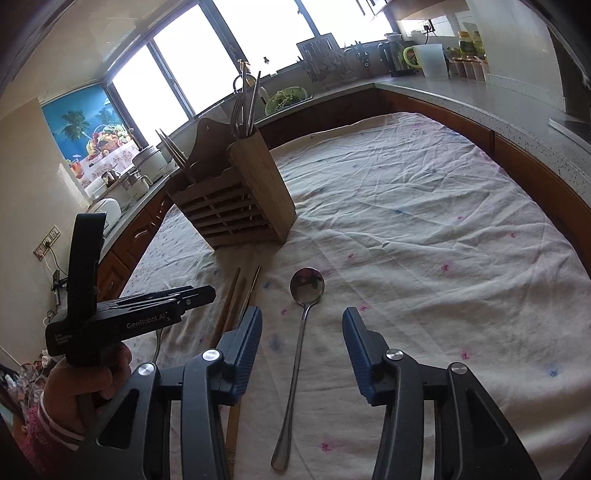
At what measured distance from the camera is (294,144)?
51.3 centimetres

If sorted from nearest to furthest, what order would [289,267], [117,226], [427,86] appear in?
[289,267] < [427,86] < [117,226]

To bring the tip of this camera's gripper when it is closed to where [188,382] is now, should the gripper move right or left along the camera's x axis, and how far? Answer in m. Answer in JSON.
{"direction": "left", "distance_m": 0.039}

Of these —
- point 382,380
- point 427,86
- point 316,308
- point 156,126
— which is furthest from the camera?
point 156,126

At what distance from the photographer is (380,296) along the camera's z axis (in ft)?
0.595

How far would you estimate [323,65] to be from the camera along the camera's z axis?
1.107 m

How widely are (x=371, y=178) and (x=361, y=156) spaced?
96mm

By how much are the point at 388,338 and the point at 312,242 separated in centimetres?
14.7

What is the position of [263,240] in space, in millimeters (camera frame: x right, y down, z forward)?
(-49, -18, 304)

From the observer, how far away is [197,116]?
1676 mm

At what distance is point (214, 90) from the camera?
1.542 m

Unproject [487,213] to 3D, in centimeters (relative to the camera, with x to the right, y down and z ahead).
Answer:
(19.8, -4.2, 17.8)

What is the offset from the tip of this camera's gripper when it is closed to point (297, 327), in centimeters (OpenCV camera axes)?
(-0.4, 2.9, 6.6)

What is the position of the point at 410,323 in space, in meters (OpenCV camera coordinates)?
(0.084, 0.053, 0.153)

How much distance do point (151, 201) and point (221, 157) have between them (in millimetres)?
1244

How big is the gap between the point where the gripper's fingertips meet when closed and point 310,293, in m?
0.077

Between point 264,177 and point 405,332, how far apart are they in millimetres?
220

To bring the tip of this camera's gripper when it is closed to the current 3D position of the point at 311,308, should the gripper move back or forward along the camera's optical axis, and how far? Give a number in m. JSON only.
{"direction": "forward", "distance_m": 0.074}

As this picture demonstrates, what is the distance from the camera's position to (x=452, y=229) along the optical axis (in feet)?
0.622

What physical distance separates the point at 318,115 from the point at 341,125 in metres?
0.138

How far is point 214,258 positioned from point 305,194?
17.5 centimetres

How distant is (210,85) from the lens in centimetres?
150.2

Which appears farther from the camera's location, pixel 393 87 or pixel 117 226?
pixel 117 226

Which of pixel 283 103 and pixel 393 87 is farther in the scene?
pixel 283 103

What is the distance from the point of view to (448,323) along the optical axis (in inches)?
5.39

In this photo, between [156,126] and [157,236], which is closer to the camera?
[157,236]

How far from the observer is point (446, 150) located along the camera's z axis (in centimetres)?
28.2
